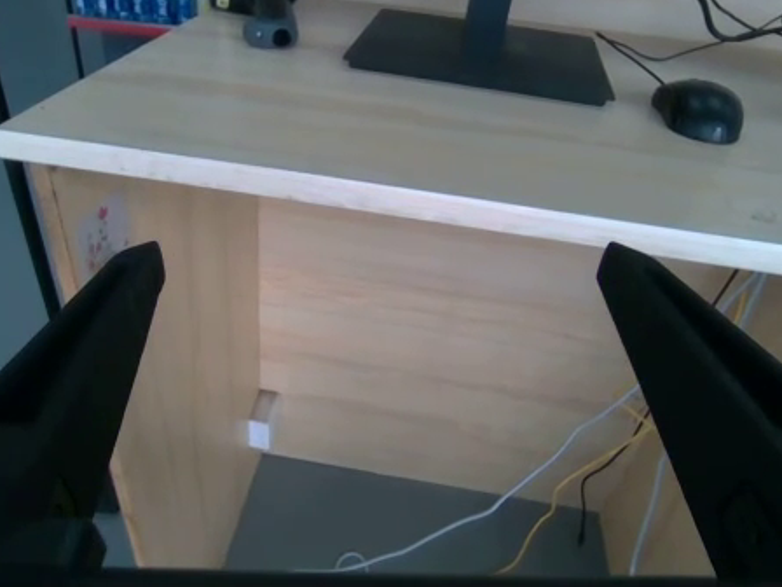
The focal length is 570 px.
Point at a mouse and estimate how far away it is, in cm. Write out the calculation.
Pixel: (699, 107)
Edge pixels: (654, 98), (742, 120)
Span in pixels = sqrt((742 - 654)**2 + (120 - 98)**2) = 91 px
Actual span ~ 6.5 cm
Distance = focal length * actual span / span in pixels = 570 * 6.5 / 91 = 40.7 cm
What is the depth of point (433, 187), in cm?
30.9
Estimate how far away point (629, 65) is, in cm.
55.6
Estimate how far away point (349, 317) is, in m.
0.96
